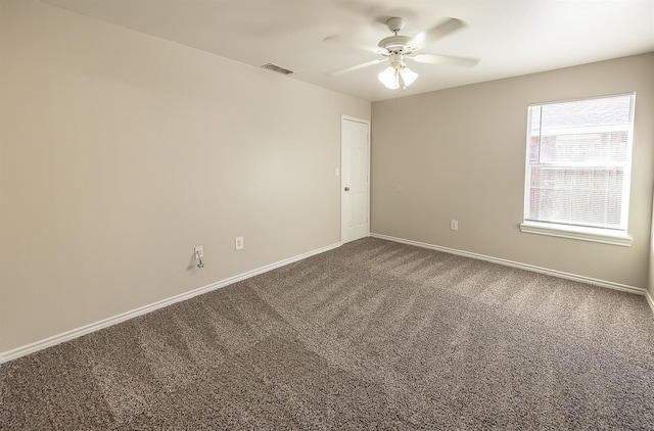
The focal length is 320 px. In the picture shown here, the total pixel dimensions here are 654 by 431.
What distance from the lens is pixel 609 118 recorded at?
318 centimetres

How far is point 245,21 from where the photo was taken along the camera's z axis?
2.35 meters

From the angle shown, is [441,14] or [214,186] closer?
[441,14]

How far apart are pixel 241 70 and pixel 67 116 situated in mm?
1602

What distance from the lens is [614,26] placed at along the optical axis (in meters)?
2.38

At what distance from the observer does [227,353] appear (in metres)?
2.14

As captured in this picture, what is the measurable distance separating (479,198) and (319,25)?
293cm

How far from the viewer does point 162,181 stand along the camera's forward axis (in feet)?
9.01

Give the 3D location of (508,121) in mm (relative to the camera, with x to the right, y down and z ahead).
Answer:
(2148, -1119, 3762)

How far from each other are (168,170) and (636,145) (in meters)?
4.31

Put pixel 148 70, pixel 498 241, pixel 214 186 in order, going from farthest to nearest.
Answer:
pixel 498 241 > pixel 214 186 > pixel 148 70

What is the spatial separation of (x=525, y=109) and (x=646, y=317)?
7.57ft

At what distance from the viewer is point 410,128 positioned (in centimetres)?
471

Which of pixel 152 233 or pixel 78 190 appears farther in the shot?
pixel 152 233

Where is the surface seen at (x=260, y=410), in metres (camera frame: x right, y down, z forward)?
(-0.35, 1.01, 1.65)

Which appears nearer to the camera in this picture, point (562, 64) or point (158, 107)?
point (158, 107)

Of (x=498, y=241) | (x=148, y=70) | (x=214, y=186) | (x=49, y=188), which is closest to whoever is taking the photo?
(x=49, y=188)

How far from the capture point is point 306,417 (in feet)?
5.26

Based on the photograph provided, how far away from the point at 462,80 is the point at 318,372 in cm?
362

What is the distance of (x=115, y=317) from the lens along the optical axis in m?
2.54

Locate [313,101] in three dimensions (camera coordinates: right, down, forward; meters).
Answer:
(-0.18, -1.48, 4.14)

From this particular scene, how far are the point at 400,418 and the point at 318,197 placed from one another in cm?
310

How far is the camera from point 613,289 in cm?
322
